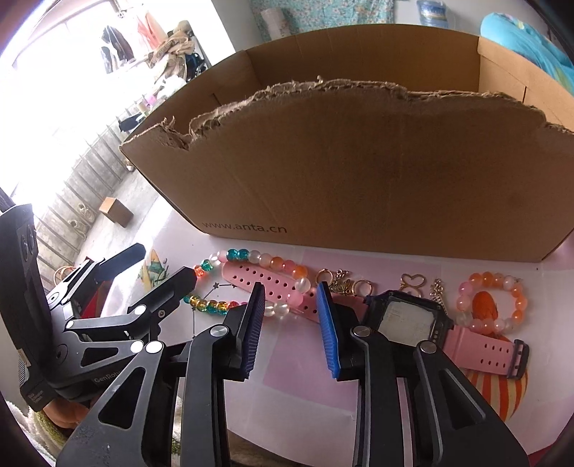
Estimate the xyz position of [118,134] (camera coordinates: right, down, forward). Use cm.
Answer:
(-188.7, -109.8, 162.0)

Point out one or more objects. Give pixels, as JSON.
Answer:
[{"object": "pink watch", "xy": [412, 319]}, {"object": "bench", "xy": [294, 387]}, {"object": "orange bead bracelet", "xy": [492, 301]}]

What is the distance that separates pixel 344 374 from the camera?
0.06 m

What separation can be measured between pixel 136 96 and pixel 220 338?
2.88 metres

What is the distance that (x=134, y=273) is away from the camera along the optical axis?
17.2 cm

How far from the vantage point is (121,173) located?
180.4 cm

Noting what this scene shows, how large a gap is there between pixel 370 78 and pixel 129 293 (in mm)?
323

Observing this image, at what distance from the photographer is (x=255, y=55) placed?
0.19 m

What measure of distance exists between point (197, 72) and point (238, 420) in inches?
92.90

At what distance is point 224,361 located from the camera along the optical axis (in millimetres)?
64

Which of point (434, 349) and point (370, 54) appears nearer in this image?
point (434, 349)

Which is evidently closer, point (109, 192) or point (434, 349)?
point (434, 349)

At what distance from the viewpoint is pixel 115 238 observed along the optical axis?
1.18m

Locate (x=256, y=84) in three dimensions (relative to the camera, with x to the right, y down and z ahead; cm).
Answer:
(-4.5, -18.4, 22.0)

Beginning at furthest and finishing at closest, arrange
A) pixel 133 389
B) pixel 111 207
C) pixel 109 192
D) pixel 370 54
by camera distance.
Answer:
pixel 109 192 > pixel 111 207 > pixel 370 54 > pixel 133 389

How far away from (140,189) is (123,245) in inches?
22.12

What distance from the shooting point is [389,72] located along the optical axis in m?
0.17

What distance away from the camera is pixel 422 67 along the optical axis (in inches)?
5.80
